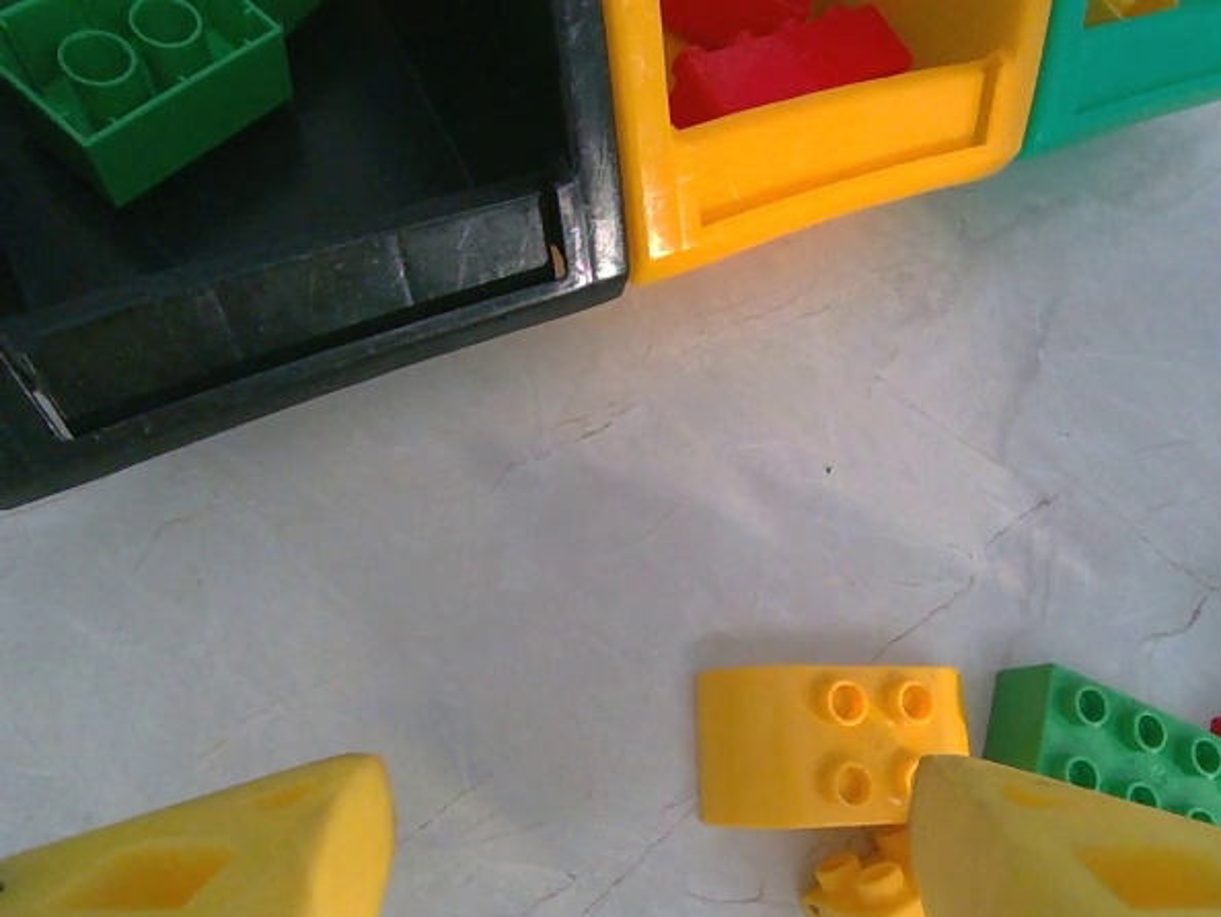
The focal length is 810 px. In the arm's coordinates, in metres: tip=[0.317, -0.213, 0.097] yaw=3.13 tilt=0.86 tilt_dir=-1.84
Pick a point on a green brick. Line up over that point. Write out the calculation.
Green brick: pixel (1111, 743)
Spot straight below the gripper: (539, 803)
Error right in the image ≈ 0.125 m
Error up in the image ≈ 0.011 m
Image right, in the arm's axes = (cos(yaw), sin(yaw)) = (cos(3.13), sin(3.13)) = (-1.000, 0.012)
Image up, in the arm's axes = (-sin(yaw), cos(yaw)) = (-0.012, -1.000)
Move = error right × image right + error up × image up = 0.125 × (-1.000, 0.012) + 0.011 × (-0.012, -1.000) = (-0.125, -0.009) m
New position = tip + move = (0.317, -0.213) + (-0.125, -0.009) = (0.192, -0.222) m
Distance to move = √((-0.125)² + (-0.009)²) = 0.125 m
Lined up before moving (within 0.02 m)? 0.125 ≥ 0.02, so no
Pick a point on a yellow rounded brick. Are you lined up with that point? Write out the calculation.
Yellow rounded brick: pixel (833, 743)
Spot straight below the gripper: (539, 803)
Error right in the image ≈ 0.055 m
Error up in the image ≈ 0.011 m
Image right, in the arm's axes = (cos(yaw), sin(yaw)) = (cos(3.13), sin(3.13)) = (-1.000, 0.012)
Image up, in the arm's axes = (-sin(yaw), cos(yaw)) = (-0.012, -1.000)
Move = error right × image right + error up × image up = 0.055 × (-1.000, 0.012) + 0.011 × (-0.012, -1.000) = (-0.055, -0.010) m
New position = tip + move = (0.317, -0.213) + (-0.055, -0.010) = (0.262, -0.223) m
Distance to move = √((-0.055)² + (-0.010)²) = 0.056 m
Lined up (within 0.02 m)? 0.056 ≥ 0.02, so no
